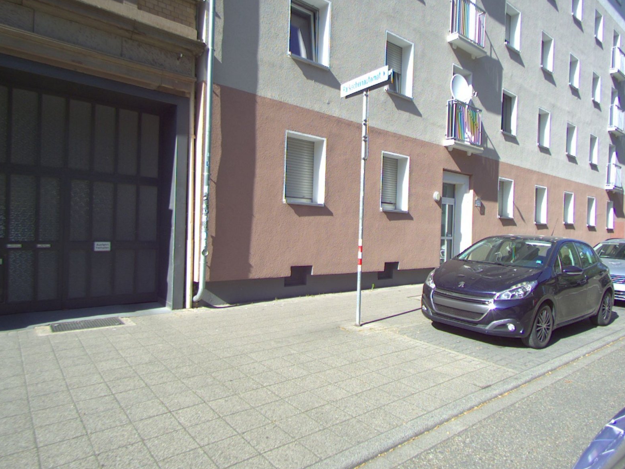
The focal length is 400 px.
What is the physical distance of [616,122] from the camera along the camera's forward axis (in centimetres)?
2028

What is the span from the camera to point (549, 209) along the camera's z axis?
15.8m

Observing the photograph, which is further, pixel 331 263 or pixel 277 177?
pixel 331 263

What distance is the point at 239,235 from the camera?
723 centimetres

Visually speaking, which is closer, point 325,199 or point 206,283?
point 206,283

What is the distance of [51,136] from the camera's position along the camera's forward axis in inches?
240

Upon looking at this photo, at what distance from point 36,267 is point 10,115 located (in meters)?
2.21

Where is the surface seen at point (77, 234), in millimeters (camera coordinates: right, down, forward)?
(-3821, 6, 6333)

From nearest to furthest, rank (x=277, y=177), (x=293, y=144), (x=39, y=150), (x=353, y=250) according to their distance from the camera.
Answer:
(x=39, y=150), (x=277, y=177), (x=293, y=144), (x=353, y=250)

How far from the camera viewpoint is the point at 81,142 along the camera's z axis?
250 inches

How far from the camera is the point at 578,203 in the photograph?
58.0 ft

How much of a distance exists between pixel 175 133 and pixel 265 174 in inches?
68.1

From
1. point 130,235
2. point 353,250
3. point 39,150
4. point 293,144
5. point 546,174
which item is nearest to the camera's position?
point 39,150

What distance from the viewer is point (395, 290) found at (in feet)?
31.3

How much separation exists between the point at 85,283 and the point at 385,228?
6.50 m

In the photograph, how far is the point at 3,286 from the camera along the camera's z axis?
5.77 metres

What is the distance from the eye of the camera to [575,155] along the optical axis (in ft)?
56.9

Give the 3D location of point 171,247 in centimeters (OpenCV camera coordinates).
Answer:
(-244, 21, 678)

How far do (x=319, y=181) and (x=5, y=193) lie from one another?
552 cm

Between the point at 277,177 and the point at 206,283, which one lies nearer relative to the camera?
the point at 206,283

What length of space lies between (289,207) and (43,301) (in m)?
4.44

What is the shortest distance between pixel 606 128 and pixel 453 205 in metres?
12.8

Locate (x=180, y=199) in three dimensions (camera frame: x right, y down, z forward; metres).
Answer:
(-2.23, -0.57, 6.66)
